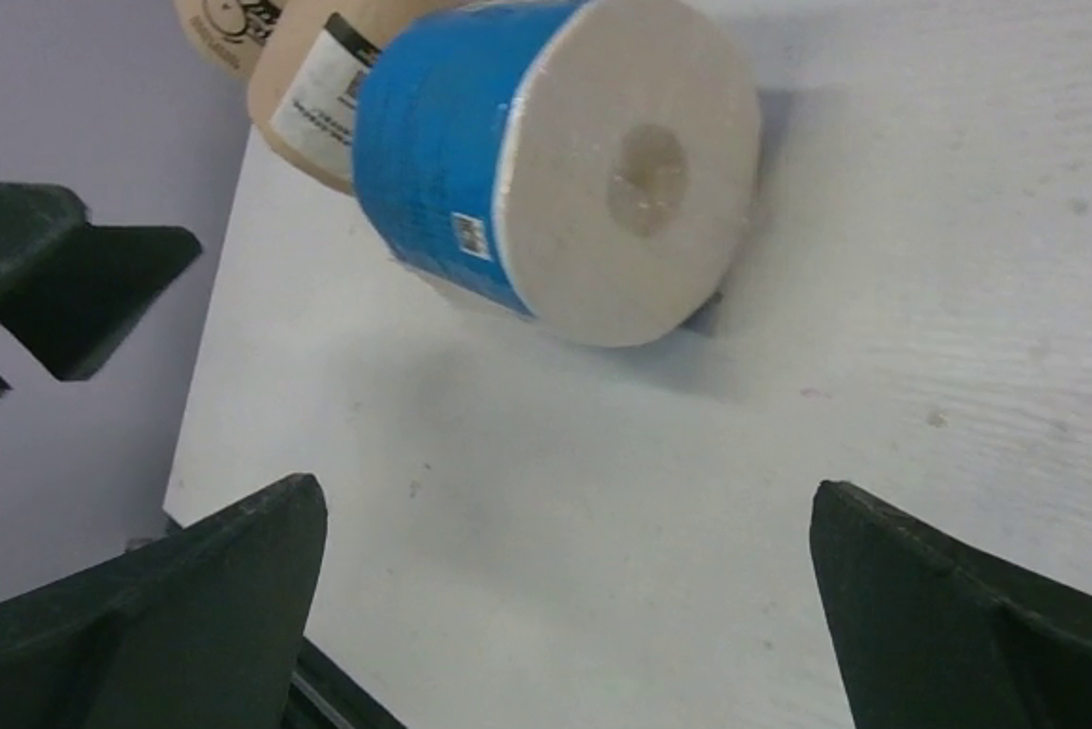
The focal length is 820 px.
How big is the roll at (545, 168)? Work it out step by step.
True size ≈ 14.2 cm
Endpoints: (354, 168), (755, 168)
Size in pixels = 755 − 354 = 401 px
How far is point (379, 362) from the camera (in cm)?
46.9
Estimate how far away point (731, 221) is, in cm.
29.0
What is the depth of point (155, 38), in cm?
66.8
